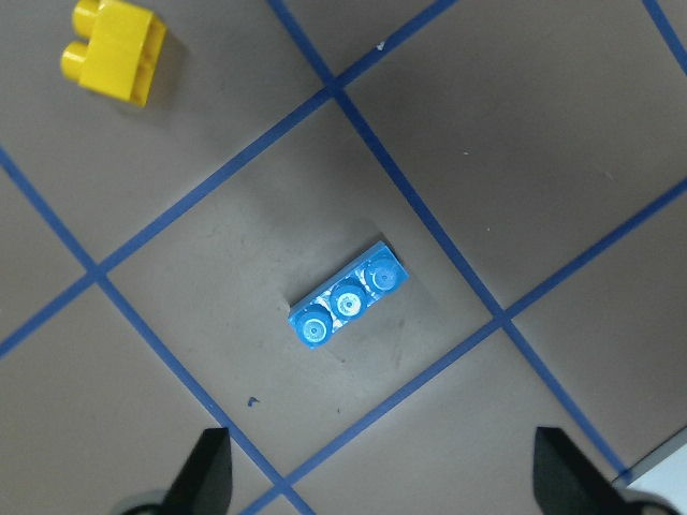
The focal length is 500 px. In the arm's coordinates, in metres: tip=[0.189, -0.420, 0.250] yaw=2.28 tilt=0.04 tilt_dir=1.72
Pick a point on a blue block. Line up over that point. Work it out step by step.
Blue block: at (376, 274)
Where the gripper would land: (352, 296)
Gap right in the picture ≈ 0.018 m
Gap up in the picture ≈ 0.018 m
Picture right, in the arm's axes = (cos(yaw), sin(yaw)) = (cos(2.28), sin(2.28)) = (-0.651, 0.759)
Picture up, in the arm's axes = (-sin(yaw), cos(yaw)) = (-0.759, -0.651)
Move = gap right × picture right + gap up × picture up = 0.018 × (-0.651, 0.759) + 0.018 × (-0.759, -0.651) = (-0.025, 0.002) m
Goal = tip + move = (0.189, -0.420) + (-0.025, 0.002) = (0.164, -0.418) m
Distance to move = √((-0.025)² + 0.002²) = 0.025 m
Lined up before moving (within 0.02 m)? 0.025 ≥ 0.02, so no
